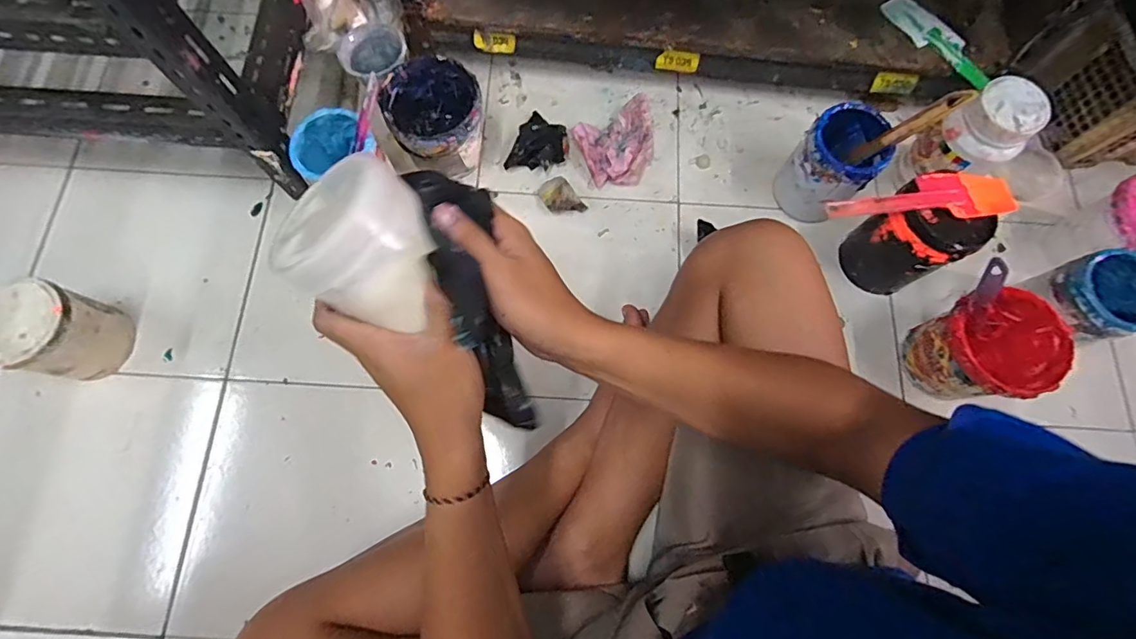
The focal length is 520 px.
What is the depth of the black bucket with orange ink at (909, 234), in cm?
67.0
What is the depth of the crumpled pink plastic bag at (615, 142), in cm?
75.5
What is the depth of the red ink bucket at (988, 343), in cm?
63.7
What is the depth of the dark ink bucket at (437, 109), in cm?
72.5
